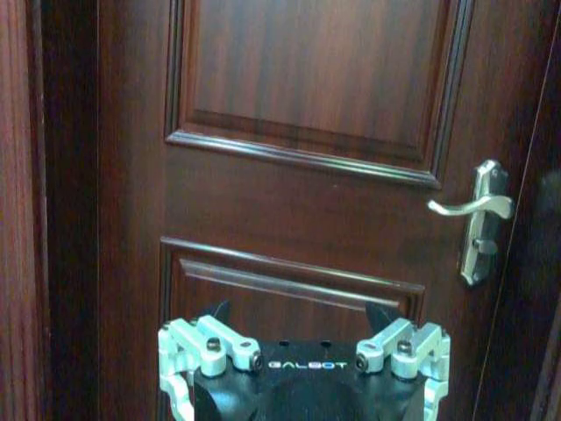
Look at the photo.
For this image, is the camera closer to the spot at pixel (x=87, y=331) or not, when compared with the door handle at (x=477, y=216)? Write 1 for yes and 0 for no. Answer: 0
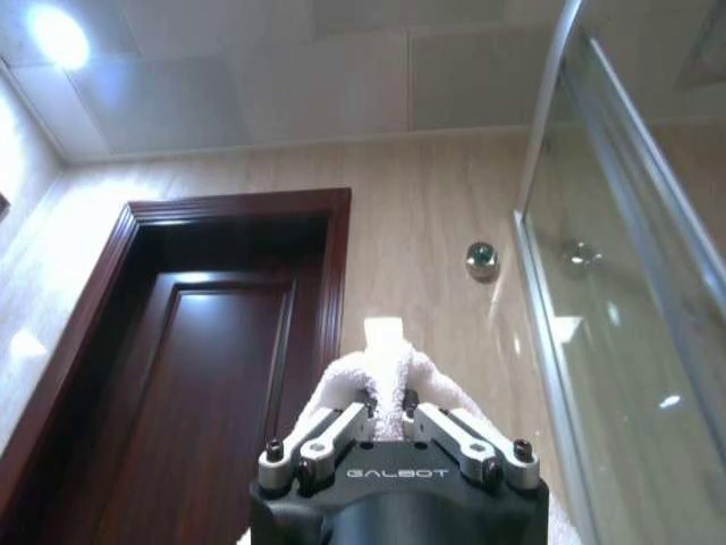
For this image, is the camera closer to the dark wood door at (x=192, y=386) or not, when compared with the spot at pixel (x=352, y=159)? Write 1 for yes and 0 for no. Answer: 1
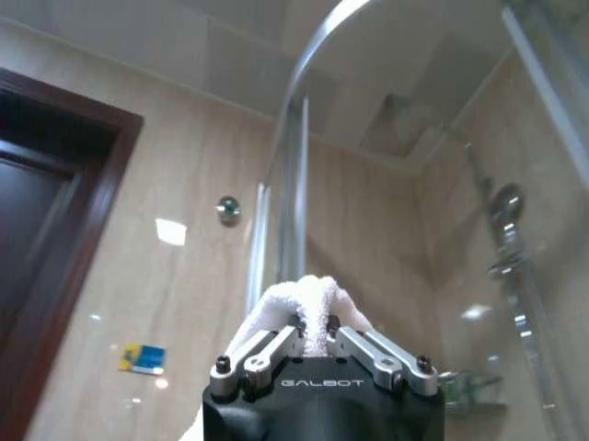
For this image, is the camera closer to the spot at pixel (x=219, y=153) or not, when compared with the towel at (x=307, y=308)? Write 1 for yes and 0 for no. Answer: 0
